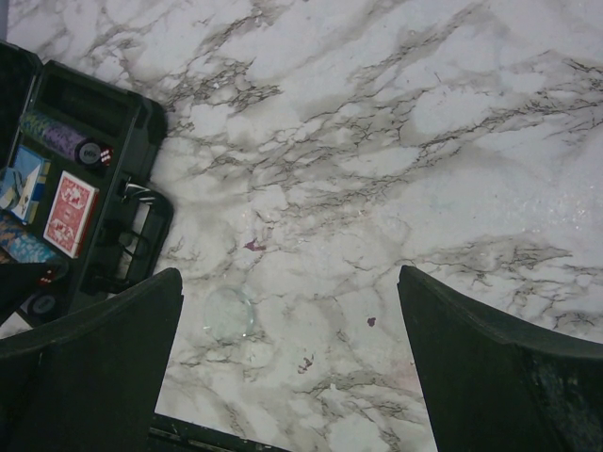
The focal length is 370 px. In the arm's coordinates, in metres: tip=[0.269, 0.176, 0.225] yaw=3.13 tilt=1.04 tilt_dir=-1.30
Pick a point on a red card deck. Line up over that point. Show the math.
Red card deck: at (76, 195)
Spot straight below the gripper: (397, 271)
Offset right in the image ≈ -0.365 m
Offset up in the image ≈ 0.094 m
Image right, in the arm's axes = (cos(yaw), sin(yaw)) = (cos(3.13), sin(3.13)) = (-1.000, 0.012)
Image up, in the arm's axes = (-sin(yaw), cos(yaw)) = (-0.012, -1.000)
Move = offset right * image right + offset up * image up = -0.365 * (-1.000, 0.012) + 0.094 * (-0.012, -1.000) = (0.364, -0.098) m
Target = tip + move = (0.269, 0.176) + (0.364, -0.098) = (0.633, 0.078) m
Distance to move = sqrt(0.364^2 + (-0.098)^2) = 0.377 m
Lined up before the move (within 0.02 m)? 0.377 >= 0.02, so no
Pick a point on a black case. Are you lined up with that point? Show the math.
Black case: at (114, 115)
Spot straight below the gripper: (397, 271)
Offset right in the image ≈ -0.345 m
Offset up in the image ≈ 0.203 m
Image right, in the arm's axes = (cos(yaw), sin(yaw)) = (cos(3.13), sin(3.13)) = (-1.000, 0.012)
Image up, in the arm's axes = (-sin(yaw), cos(yaw)) = (-0.012, -1.000)
Move = offset right * image right + offset up * image up = -0.345 * (-1.000, 0.012) + 0.203 * (-0.012, -1.000) = (0.343, -0.207) m
Target = tip + move = (0.269, 0.176) + (0.343, -0.207) = (0.612, -0.031) m
Distance to move = sqrt(0.343^2 + (-0.207)^2) = 0.401 m
Lined up (within 0.02 m)? 0.401 >= 0.02, so no
